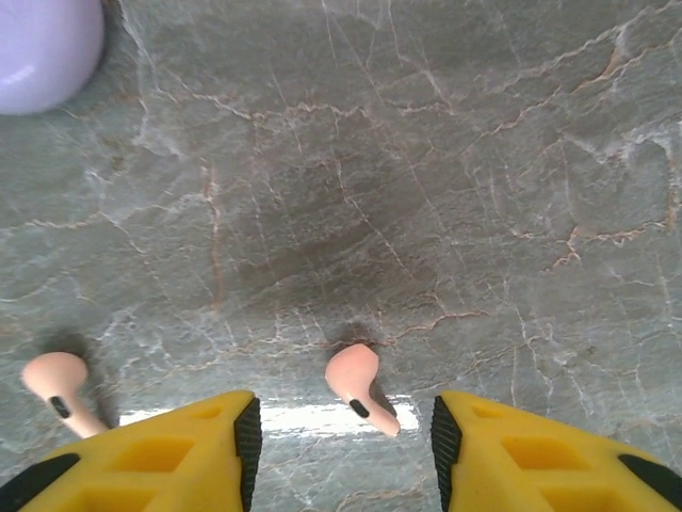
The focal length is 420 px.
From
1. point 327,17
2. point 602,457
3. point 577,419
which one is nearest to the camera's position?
point 602,457

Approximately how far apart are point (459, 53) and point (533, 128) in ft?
0.099

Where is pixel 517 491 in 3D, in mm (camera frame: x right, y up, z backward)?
(23, -32, -55)

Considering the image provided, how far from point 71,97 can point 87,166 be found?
1.9 centimetres

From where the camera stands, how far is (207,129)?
0.118 m

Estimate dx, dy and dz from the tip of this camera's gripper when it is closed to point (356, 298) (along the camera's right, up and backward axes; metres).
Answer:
(0.003, 0.021, -0.034)

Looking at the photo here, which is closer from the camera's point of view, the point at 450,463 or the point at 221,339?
the point at 450,463

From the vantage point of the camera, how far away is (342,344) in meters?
0.129

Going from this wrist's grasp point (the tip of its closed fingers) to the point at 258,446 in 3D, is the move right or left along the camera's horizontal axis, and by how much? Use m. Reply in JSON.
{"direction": "left", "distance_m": 0.020}

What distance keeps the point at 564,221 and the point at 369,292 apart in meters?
0.062

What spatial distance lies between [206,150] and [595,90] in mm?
113

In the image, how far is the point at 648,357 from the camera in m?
0.132

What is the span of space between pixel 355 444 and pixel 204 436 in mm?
78

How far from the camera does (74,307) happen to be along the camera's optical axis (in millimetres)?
126

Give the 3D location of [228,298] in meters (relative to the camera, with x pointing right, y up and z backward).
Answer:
(-0.035, -0.014, -0.126)

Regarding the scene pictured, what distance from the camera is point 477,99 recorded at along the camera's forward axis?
4.67 inches

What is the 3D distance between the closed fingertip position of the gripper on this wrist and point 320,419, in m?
0.045

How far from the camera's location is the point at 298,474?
0.136 metres

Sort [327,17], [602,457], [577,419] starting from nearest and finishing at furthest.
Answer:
[602,457]
[327,17]
[577,419]

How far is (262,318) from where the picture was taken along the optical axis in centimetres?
12.8

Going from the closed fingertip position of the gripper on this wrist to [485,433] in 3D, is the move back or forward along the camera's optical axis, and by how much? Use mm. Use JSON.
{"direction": "back", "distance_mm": 24}

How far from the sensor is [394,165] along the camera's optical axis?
0.121 meters

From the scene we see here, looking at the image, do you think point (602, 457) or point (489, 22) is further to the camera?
point (489, 22)

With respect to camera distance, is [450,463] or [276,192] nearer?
[450,463]

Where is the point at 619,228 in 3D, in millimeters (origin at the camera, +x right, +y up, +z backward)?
(83, 7, -125)

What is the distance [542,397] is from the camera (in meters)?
0.133

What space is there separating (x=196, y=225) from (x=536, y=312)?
0.350ft
